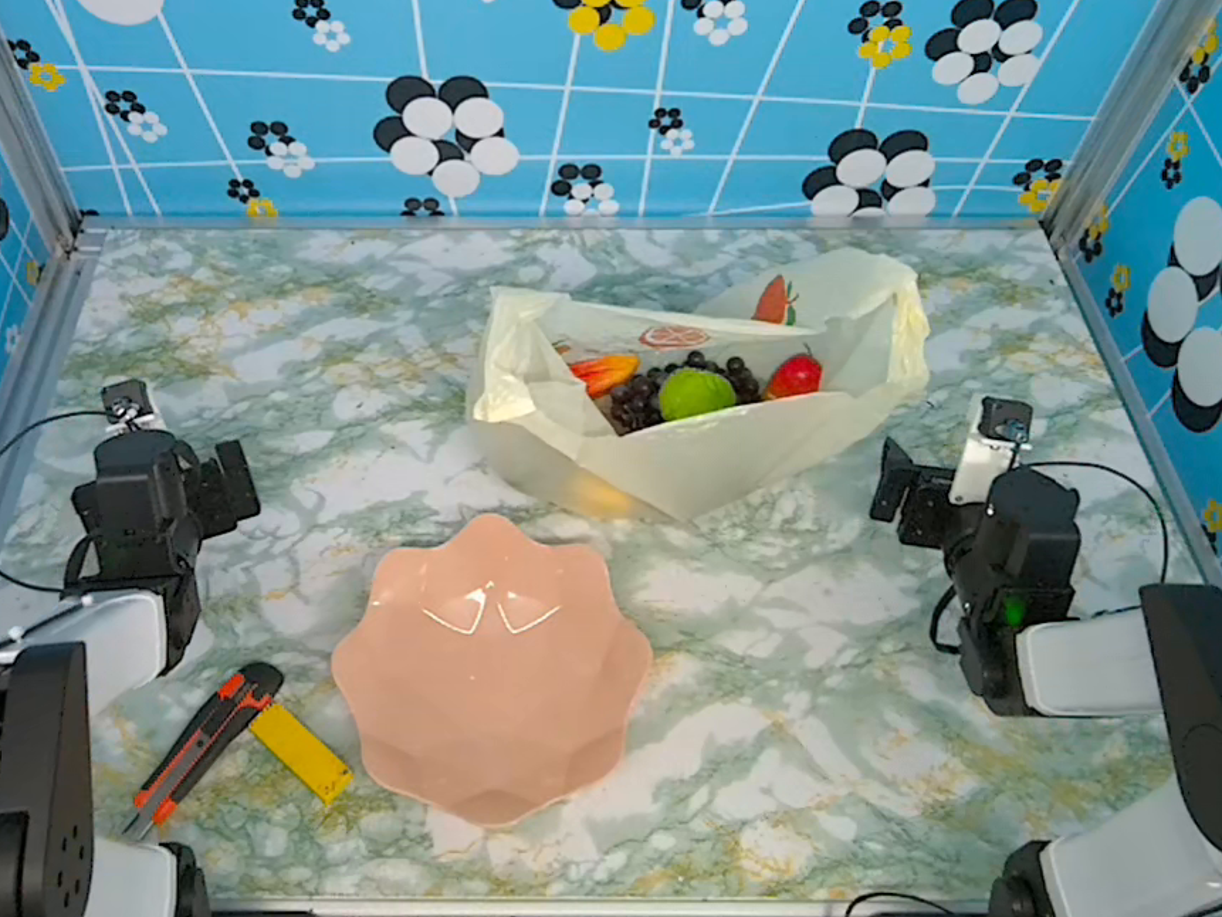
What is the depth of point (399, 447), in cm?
104.2
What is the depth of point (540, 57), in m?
1.109
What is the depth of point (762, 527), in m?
0.980
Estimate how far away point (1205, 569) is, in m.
0.999
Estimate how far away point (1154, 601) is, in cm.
52.7
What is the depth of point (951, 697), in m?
0.882
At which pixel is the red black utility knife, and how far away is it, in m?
(250, 689), 0.874 m
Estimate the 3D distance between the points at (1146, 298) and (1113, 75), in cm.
24.0
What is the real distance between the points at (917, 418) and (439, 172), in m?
0.588
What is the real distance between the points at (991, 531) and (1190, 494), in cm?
45.6
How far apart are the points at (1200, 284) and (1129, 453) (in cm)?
18.2
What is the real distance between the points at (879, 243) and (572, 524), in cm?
52.3
